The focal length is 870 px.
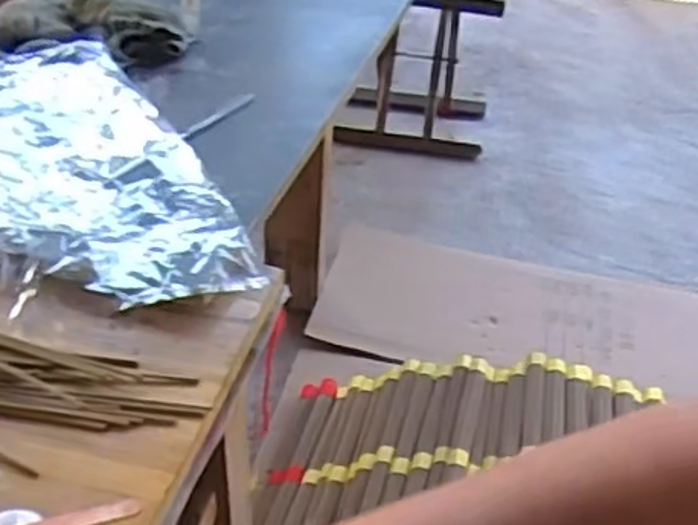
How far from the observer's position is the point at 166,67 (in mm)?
867

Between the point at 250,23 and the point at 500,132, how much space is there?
2.839ft

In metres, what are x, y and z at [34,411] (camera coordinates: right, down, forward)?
(-0.182, 0.086, 0.505)

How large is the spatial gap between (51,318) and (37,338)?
0.02 m

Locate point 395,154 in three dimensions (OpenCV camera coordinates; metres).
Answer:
(0.087, -0.198, 1.636)

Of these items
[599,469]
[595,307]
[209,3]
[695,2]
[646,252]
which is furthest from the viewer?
[695,2]

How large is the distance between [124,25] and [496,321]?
655mm

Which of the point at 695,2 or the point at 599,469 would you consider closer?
the point at 599,469

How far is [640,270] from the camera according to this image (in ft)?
4.59

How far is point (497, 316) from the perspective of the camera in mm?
1255

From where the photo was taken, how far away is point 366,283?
4.140ft

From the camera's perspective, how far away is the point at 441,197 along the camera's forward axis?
155.9 cm

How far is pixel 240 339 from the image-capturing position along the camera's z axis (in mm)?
571

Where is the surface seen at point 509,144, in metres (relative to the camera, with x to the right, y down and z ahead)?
(0.317, -0.231, 1.723)

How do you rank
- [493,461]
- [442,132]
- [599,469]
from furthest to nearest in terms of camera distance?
1. [442,132]
2. [493,461]
3. [599,469]

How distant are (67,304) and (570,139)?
54.00 inches

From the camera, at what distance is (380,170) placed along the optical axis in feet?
5.25

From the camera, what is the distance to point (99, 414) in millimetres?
507

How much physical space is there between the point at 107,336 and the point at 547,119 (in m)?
1.45

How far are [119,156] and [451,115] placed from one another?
47.18 inches

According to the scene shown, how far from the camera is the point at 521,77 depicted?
6.538 feet

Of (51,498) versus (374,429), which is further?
(374,429)

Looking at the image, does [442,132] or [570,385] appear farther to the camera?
[442,132]
